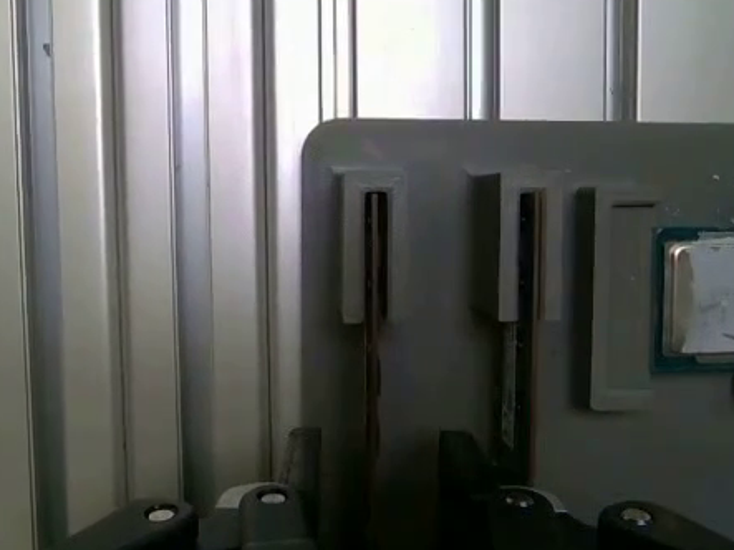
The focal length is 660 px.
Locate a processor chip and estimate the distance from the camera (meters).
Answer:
(719, 299), 0.169 meters

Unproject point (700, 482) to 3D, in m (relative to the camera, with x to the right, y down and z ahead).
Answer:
(0.092, 0.057, 0.186)

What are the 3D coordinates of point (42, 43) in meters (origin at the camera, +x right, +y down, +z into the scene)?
(-0.085, -0.060, 0.163)

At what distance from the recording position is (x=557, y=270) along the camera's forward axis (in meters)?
0.154

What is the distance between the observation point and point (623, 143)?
173mm

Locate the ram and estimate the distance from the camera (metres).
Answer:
(371, 292), 0.151 metres

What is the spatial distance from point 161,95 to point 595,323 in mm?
126

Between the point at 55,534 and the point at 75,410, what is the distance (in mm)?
35

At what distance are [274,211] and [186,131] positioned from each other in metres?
0.031

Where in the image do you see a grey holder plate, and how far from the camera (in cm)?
(451, 191), 16.8 cm

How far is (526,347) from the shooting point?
0.160 meters

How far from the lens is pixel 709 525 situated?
18.8 centimetres

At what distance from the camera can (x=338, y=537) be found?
0.177m

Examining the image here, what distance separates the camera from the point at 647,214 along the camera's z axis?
0.551 feet

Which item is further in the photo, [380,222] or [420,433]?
[420,433]

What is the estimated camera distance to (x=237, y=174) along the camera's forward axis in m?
0.172

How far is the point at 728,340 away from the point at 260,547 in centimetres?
13.3

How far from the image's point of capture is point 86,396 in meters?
0.173

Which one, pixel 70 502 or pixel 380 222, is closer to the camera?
pixel 380 222
